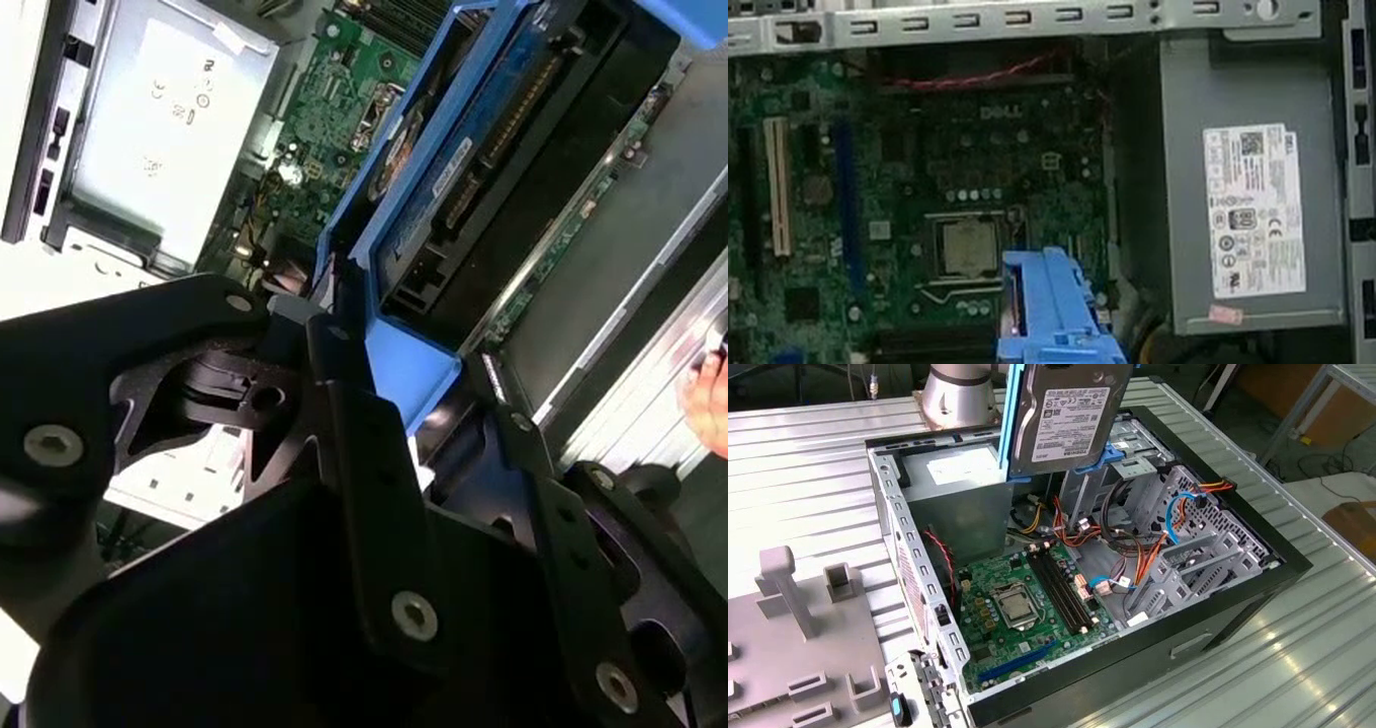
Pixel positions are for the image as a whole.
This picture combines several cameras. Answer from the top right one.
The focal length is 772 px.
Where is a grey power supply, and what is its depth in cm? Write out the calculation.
Position in the image: (1250, 193)
Opposite edges: (1238, 41), (1253, 330)
Span in pixels = √((1253 − 1238)² + (330 − 41)²) = 289 px
True span ≈ 13.1 cm
Distance = focal length × true span ÷ span in pixels = 772 × 13.1 ÷ 289 = 35.0 cm
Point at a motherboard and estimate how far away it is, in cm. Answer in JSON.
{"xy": [929, 235], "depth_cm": 48.4}
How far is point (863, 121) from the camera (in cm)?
48.5
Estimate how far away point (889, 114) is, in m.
0.485
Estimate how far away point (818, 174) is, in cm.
48.4
